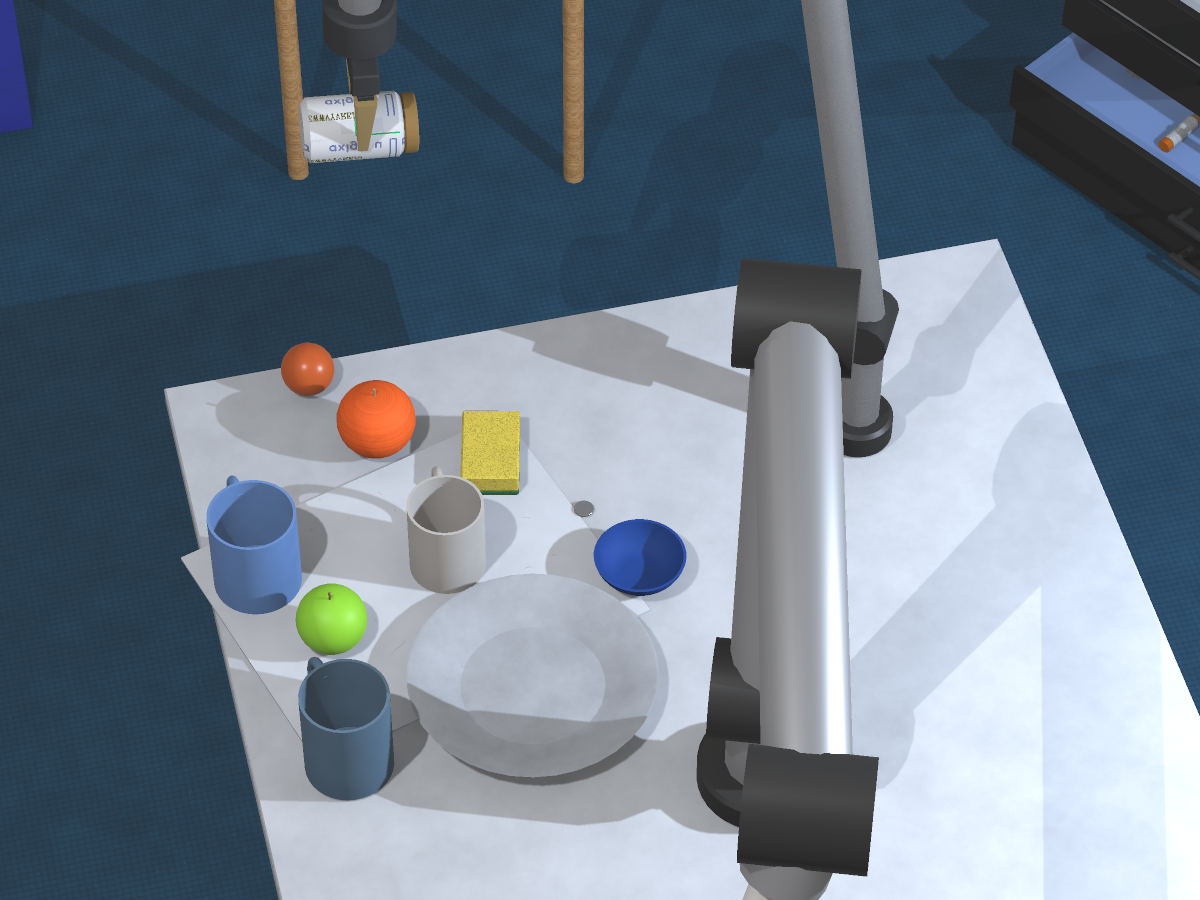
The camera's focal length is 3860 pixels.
Seen from the camera, of the spot at <21, 679> and the bowl near <640, 557> the further one is the spot at <21, 679>.
The z-distance from the camera to the plate near <532, 675> is 3.9m.
The depth of the mug near <254, 546> is 4.0m.
Measured in 3D, the distance from the plate near <532, 675> to the bowl near <640, 557> is 0.2m.
In this image, the depth of the spot at <477, 682> is roughly 3.9m.
